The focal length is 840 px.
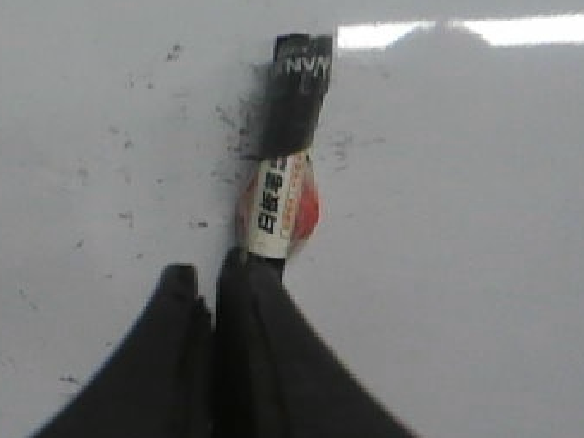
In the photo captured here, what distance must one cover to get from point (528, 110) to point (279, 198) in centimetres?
10.0

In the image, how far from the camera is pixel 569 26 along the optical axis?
314 mm

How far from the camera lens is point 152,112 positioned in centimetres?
31.6

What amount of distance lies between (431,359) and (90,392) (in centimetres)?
26.4

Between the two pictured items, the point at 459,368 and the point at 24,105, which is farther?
the point at 459,368

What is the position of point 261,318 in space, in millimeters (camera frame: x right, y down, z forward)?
(-4, 12, 105)

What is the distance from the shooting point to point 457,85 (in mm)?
317

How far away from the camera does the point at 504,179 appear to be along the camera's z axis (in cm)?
32.4

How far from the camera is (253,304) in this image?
10.9cm

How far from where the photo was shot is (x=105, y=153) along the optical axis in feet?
1.046

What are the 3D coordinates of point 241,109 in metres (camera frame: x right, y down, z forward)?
(-0.019, -0.042, 0.317)

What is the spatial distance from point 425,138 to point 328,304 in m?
0.074

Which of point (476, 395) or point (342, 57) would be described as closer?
point (342, 57)

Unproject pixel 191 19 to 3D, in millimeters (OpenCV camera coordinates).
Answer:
(-38, -75, 311)

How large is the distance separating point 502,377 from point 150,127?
165 mm

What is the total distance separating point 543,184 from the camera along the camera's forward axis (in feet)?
1.063

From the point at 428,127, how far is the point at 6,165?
0.163 m

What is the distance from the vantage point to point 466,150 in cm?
32.1

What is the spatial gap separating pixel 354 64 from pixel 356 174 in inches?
1.64

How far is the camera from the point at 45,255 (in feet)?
1.069
